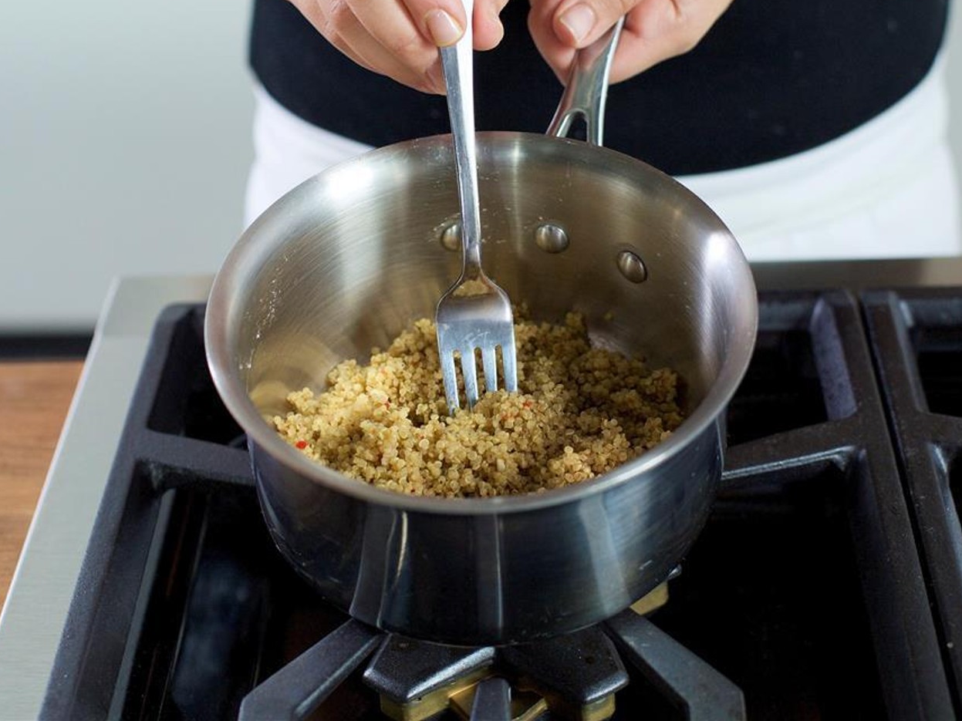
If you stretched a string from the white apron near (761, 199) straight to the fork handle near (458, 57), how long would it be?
I get 24.5 centimetres.
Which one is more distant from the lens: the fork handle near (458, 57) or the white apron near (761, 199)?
The white apron is further away.
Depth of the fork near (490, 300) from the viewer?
The camera is 64.6 centimetres from the fork near (490, 300).
